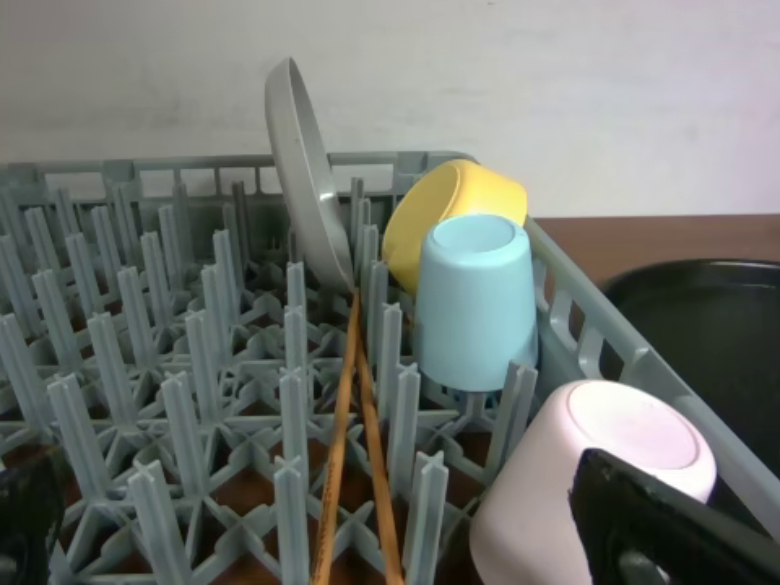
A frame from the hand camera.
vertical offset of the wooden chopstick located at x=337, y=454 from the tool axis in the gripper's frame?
down 12.5 cm
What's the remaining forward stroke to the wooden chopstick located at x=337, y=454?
around 14.1 cm
